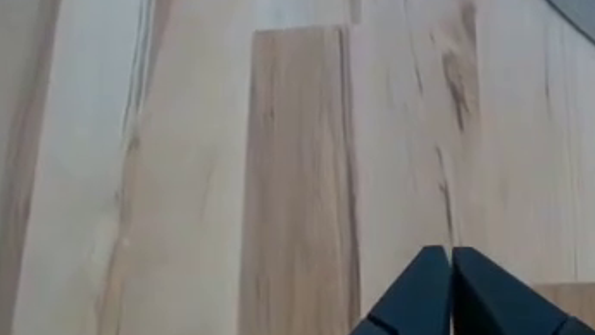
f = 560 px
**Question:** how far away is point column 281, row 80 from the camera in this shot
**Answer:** Looks like 21.9 centimetres.

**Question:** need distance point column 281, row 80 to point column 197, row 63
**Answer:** approx 3.6 centimetres

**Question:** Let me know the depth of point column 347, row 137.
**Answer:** Around 20.4 centimetres.

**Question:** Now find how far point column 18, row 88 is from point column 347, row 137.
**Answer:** They're about 14.2 centimetres apart.

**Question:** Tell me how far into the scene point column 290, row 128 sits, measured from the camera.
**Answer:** 21.2 centimetres.

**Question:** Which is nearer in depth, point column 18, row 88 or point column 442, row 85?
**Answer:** Point column 442, row 85, by the look of it.

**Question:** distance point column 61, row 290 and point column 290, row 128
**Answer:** About 10.3 centimetres.

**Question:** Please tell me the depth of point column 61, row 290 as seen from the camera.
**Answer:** That's 22.3 centimetres.

